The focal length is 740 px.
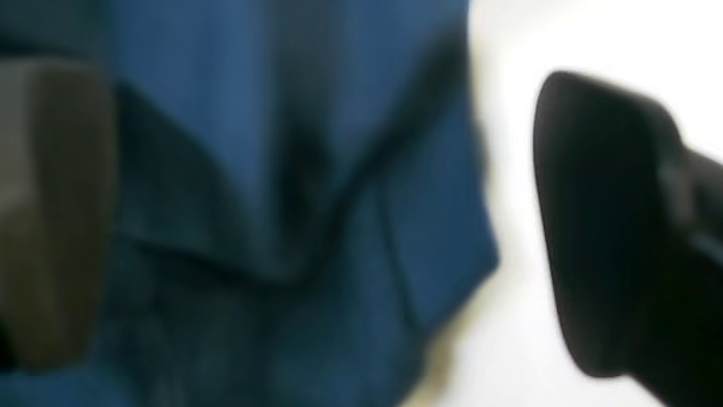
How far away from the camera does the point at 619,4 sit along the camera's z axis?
5.06 inches

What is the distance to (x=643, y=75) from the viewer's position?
13.2cm

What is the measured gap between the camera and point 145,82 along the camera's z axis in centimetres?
10.3

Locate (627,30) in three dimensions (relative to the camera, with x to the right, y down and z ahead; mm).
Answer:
(46, -30, 130)

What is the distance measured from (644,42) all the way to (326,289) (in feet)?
0.23

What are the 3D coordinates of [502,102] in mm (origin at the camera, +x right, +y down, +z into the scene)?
(22, -16, 119)

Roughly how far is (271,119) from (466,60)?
0.104 ft

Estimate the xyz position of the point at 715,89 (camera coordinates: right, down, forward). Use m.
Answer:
(0.063, -0.021, 0.134)

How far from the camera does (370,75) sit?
10.4cm

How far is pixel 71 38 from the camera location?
10.2 cm

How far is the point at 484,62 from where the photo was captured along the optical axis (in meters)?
0.12

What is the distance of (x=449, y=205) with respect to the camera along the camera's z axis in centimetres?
11.1

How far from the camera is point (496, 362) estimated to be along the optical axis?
142 millimetres

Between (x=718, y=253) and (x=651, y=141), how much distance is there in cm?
1.3

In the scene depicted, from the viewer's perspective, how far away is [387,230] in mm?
110
